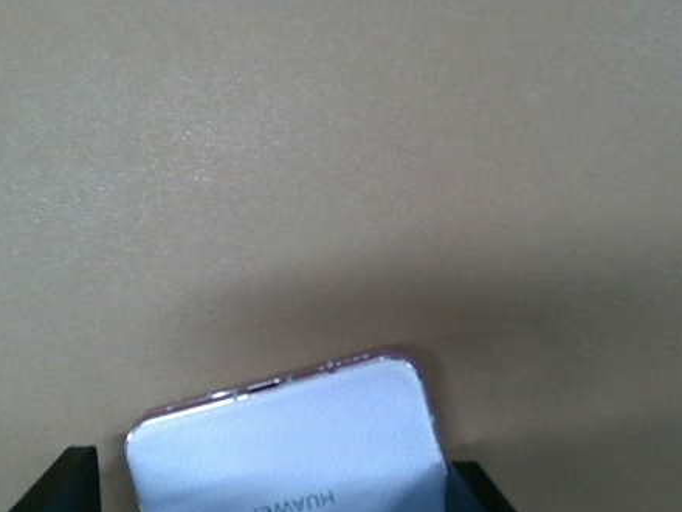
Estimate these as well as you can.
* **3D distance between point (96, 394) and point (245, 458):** 46 millimeters
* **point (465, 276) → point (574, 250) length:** 30 millimeters
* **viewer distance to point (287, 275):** 160 millimeters
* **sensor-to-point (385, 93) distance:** 159 millimeters
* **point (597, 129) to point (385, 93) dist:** 57 millimeters
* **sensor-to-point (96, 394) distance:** 160 millimeters
